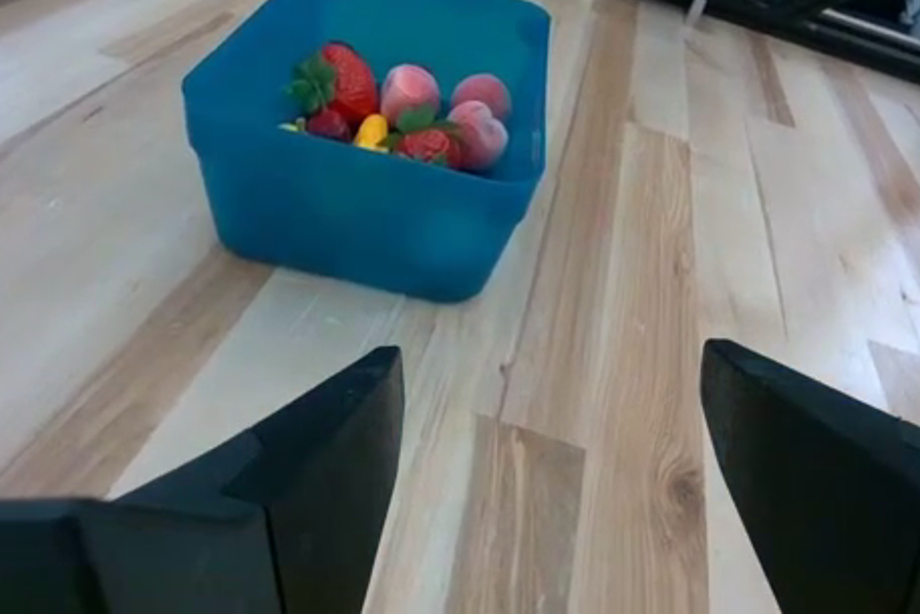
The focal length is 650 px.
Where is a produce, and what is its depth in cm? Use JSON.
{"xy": [409, 89], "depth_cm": 33.2}
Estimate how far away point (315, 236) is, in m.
0.24
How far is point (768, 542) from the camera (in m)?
0.09
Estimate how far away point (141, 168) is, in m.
0.28
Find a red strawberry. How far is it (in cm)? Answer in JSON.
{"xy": [431, 143], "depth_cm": 29.5}
